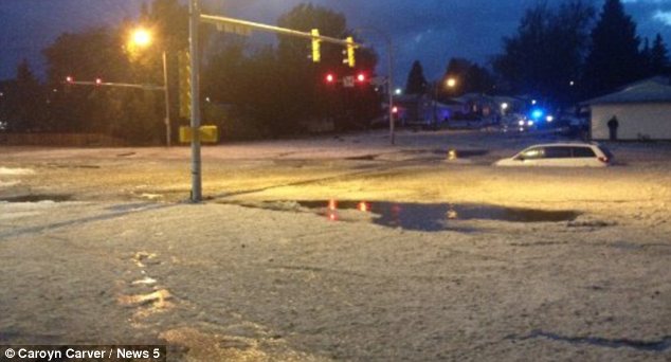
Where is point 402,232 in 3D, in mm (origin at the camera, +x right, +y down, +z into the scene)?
(1185, 905, 13656)

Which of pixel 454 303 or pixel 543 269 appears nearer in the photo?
pixel 454 303

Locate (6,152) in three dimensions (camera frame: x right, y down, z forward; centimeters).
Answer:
(-2546, -217, 6000)

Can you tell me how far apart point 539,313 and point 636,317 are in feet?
3.03

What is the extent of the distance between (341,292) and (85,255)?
4713 mm

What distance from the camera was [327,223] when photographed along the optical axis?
49.3 feet

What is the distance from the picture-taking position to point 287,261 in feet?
35.9

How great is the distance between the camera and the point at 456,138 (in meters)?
66.2

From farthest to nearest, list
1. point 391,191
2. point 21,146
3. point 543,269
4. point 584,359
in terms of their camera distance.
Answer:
point 21,146 → point 391,191 → point 543,269 → point 584,359

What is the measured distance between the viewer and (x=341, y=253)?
11.6m

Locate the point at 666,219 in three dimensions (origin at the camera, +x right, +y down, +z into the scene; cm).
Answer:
(624, 73, 1462)

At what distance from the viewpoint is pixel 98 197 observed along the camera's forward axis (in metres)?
22.0

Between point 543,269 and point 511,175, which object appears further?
point 511,175

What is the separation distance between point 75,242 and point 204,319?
237 inches

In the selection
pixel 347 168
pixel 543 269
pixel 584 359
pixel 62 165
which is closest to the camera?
pixel 584 359

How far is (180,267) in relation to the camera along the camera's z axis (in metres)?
10.7

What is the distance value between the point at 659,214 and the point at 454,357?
1052 centimetres

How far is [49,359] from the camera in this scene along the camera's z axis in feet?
21.3

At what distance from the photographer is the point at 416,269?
10227 millimetres

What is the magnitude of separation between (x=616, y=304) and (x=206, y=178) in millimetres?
22251

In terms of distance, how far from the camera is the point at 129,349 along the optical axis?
22.1ft

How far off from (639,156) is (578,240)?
87.8ft

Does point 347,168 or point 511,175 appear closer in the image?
point 511,175
